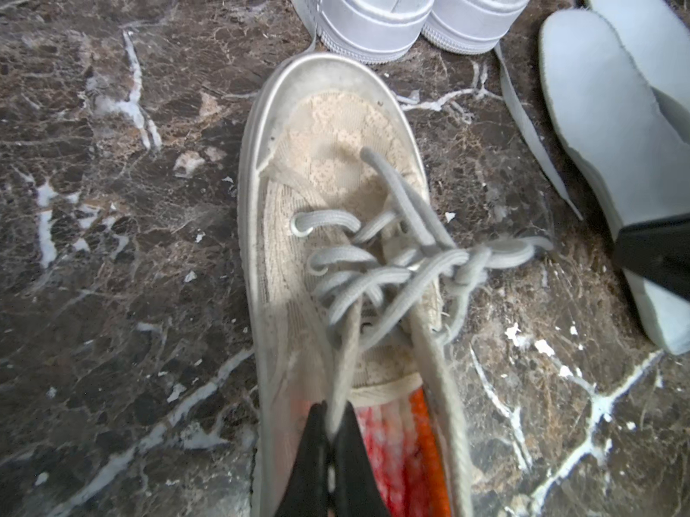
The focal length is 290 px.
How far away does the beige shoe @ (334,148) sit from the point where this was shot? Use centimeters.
Roughly 13.0 cm from the viewpoint.
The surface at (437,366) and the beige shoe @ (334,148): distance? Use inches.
Estimated: 3.6 in.
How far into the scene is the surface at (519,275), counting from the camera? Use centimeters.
I'd estimate 20.5 cm.
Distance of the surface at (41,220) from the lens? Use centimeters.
About 12.8 cm.
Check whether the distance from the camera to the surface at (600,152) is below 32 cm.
yep
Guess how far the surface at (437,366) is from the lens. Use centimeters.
8.9 cm.
